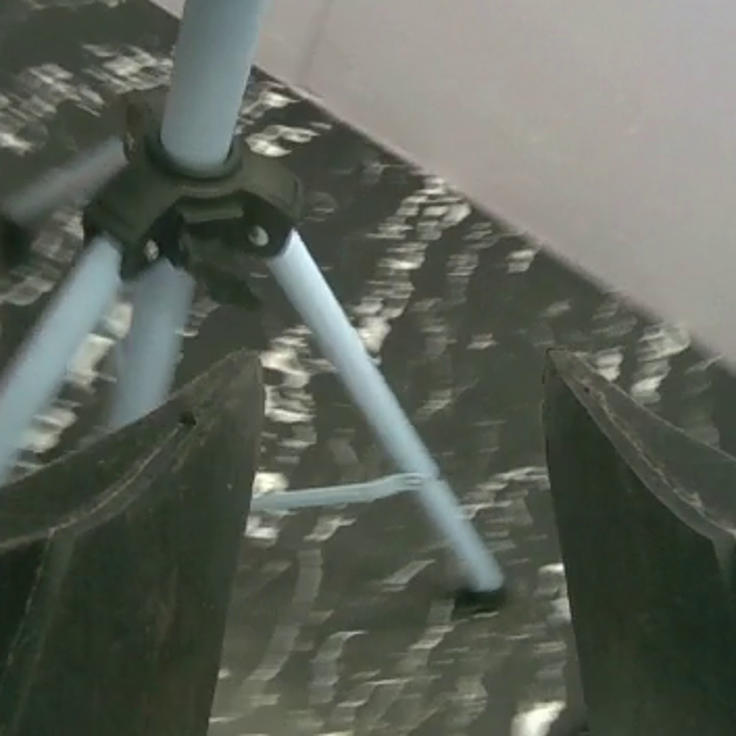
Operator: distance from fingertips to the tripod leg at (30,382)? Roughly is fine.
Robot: roughly 0.13 m
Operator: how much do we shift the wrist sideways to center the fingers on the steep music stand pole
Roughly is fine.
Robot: Should be 0.05 m to the left.
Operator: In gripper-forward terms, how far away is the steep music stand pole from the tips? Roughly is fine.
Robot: 0.08 m.
